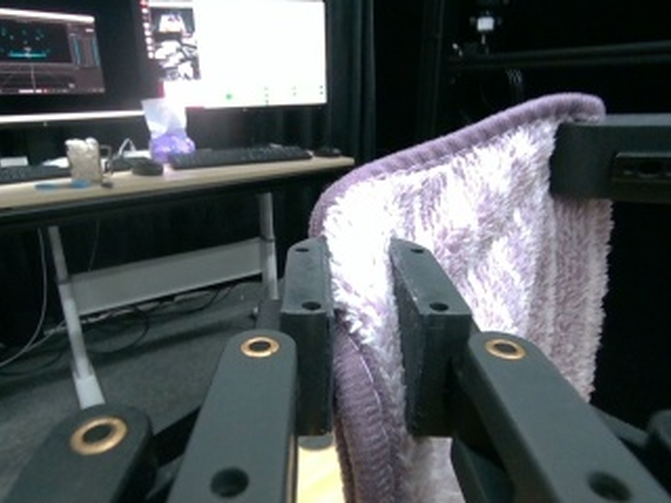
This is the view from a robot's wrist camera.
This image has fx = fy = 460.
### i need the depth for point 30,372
About 63 inches.

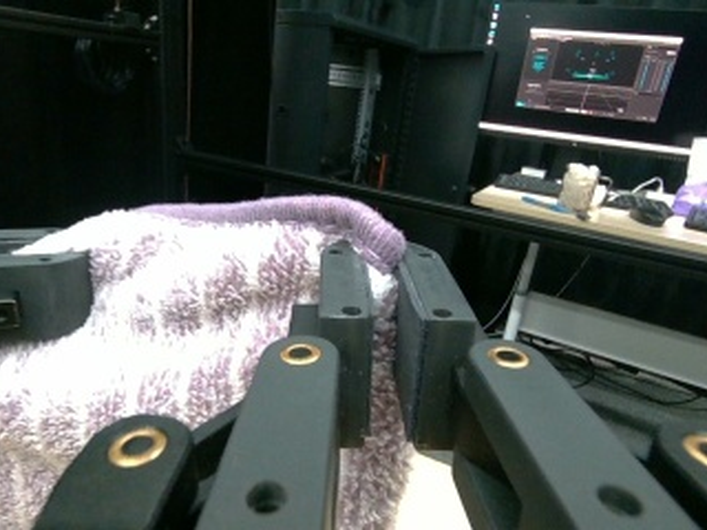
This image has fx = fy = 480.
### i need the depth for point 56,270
About 5 inches.

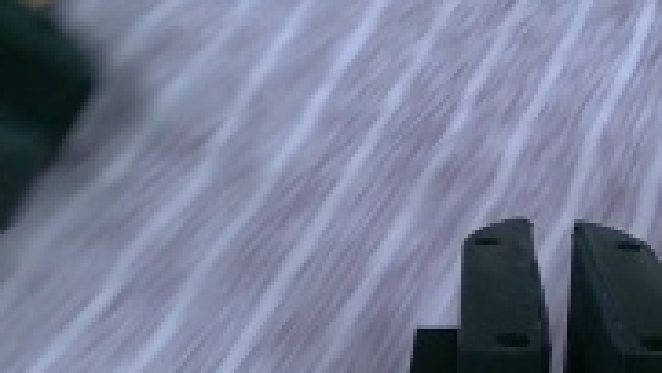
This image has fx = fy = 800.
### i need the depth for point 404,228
About 5 inches.

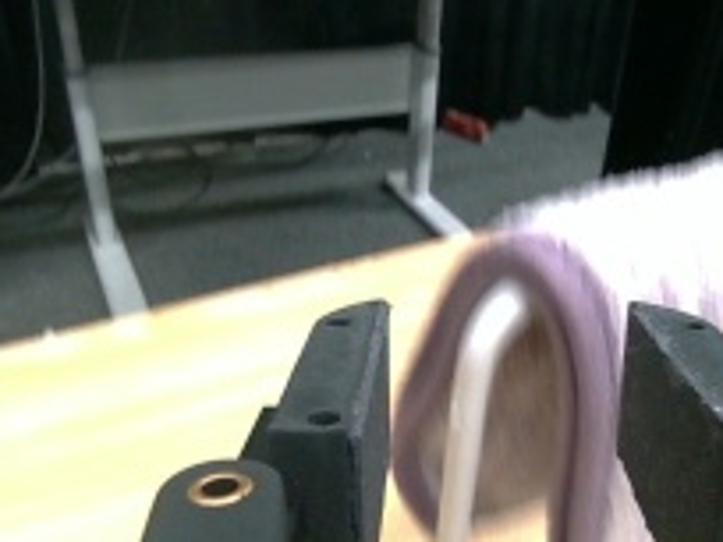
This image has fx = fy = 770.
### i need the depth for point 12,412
About 16 inches.

